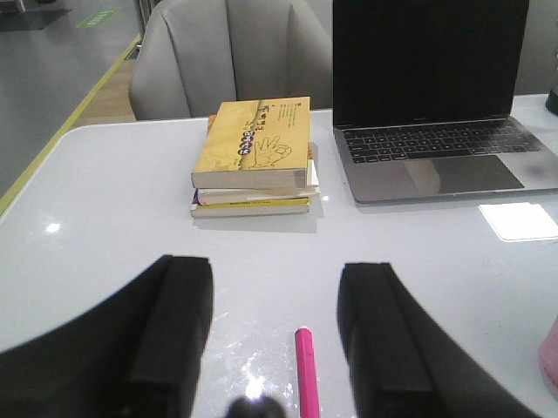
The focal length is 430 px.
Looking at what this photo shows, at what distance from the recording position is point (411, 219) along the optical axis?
1.754ft

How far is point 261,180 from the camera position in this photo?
531 millimetres

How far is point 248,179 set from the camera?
0.53 metres

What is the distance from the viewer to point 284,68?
102.2cm

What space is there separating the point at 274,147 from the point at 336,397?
31.2cm

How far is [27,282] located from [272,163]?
1.016 feet

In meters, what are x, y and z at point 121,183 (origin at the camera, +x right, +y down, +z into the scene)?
(-0.234, -0.009, 0.637)

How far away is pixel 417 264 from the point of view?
0.47 m

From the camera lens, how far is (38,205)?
60.0 cm

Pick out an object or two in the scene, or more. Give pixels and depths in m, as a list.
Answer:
- pink marker (306, 374): 0.357 m

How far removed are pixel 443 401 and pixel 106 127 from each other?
0.81 meters

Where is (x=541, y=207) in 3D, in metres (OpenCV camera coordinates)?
(0.327, 0.023, 0.538)

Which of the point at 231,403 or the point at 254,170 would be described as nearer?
the point at 231,403

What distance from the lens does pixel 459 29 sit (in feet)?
2.17

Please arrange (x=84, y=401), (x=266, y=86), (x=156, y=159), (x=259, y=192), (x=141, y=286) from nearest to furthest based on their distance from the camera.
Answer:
(x=84, y=401)
(x=141, y=286)
(x=259, y=192)
(x=156, y=159)
(x=266, y=86)

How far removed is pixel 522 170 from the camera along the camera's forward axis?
0.59m

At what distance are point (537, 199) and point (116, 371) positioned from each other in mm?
596

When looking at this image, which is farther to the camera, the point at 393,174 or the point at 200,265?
the point at 393,174
